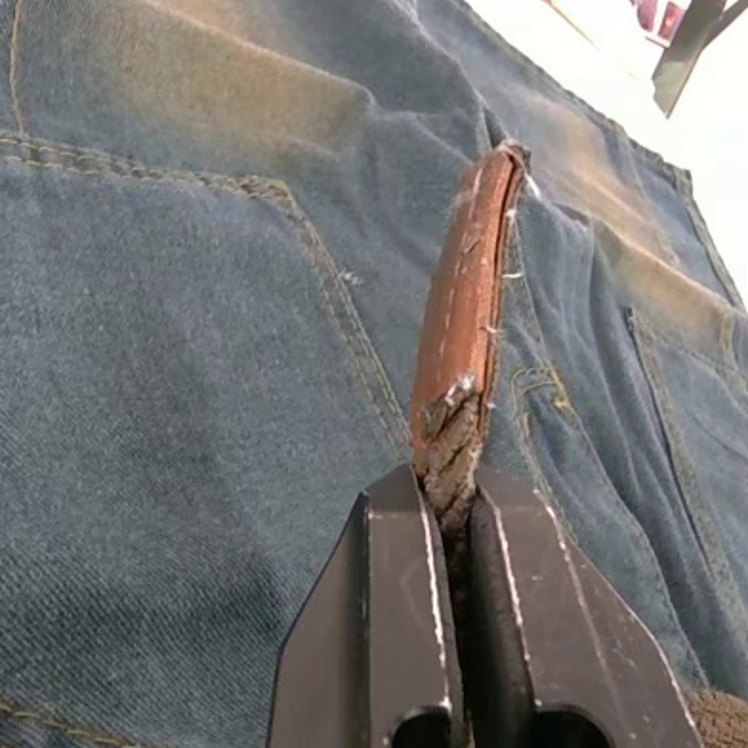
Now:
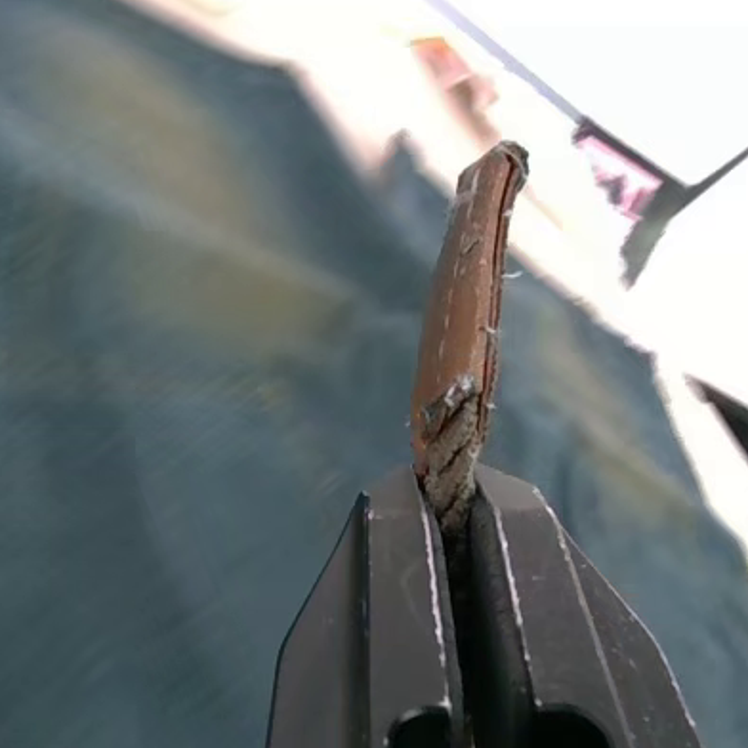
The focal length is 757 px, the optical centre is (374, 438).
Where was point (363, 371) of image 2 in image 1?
[374, 169]
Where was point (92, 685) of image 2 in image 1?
[110, 453]
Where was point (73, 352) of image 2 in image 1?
[59, 137]
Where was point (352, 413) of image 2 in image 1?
[365, 210]
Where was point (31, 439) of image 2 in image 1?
[23, 221]
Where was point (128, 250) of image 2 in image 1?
[109, 37]
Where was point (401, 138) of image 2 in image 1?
out of view
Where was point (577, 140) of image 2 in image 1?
out of view
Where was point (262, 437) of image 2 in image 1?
[270, 230]
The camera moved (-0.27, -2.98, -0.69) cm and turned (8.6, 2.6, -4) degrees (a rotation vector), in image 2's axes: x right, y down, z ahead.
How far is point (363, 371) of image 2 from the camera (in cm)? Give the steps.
In image 1: (374, 169)
Lens distortion: small
Without the rotation = (374, 169) rotated by (-8.6, -2.6, 4) degrees = (354, 291)
Disparity in y = 291 - 371 = -80 px
Pixels from centre = 291 - 438 = -147 px
Depth = (focal length * move down - pixels from centre * move ahead) / disparity = (757 * (-2.98) - (-147) * (-0.69)) / (-80) = (-2255.86 - 101.43) / (-80) = -2357.29 / (-80) = 29.5 cm
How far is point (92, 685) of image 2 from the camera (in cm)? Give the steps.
In image 1: (110, 453)
Lens distortion: small
Without the rotation = (110, 453) rotated by (-8.6, -2.6, 4) degrees = (63, 549)
Disparity in y = 549 - 685 = -136 px
Pixels from centre = 549 - 438 = 111 px
Depth = (focal length * move down - pixels from centre * move ahead) / disparity = (757 * (-2.98) - 111 * (-0.69)) / (-136) = (-2255.86 - (-76.59)) / (-136) = -2179.27 / (-136) = 16.0 cm
